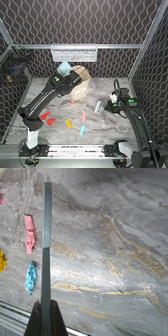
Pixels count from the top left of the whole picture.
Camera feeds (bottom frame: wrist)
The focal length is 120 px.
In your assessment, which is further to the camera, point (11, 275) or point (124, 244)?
point (11, 275)

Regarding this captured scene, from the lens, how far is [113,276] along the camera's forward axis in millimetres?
282

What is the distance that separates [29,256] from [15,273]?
8.5 cm

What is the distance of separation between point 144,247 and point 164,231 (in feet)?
0.114

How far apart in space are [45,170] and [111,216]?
0.175 metres

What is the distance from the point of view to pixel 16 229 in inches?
12.28

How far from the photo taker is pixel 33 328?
66mm

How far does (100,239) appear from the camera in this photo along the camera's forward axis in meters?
0.270

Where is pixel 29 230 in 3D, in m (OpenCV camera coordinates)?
(-0.139, -0.051, 0.291)

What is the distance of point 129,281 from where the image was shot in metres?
0.278

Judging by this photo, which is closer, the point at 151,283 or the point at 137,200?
the point at 137,200

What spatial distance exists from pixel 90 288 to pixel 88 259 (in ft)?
0.208

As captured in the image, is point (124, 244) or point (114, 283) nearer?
point (124, 244)

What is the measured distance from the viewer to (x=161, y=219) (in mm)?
243

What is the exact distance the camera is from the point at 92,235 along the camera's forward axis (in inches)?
10.68

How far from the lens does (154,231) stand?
24.9cm

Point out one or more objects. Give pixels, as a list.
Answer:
- brush (46, 217)

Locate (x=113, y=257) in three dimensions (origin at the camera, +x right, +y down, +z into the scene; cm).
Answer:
(5.2, 0.8, 27.3)
